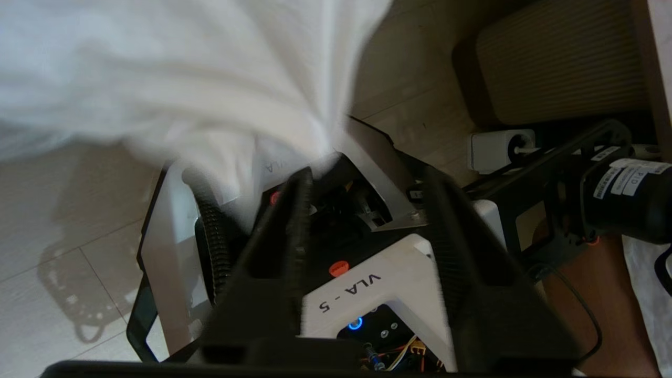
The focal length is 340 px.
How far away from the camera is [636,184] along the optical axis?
33.1cm

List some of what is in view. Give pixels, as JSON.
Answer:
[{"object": "duvet", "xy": [173, 89]}]

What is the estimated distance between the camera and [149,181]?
2.224ft

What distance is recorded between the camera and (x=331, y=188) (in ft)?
1.822

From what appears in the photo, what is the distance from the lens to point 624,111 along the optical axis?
0.547 metres
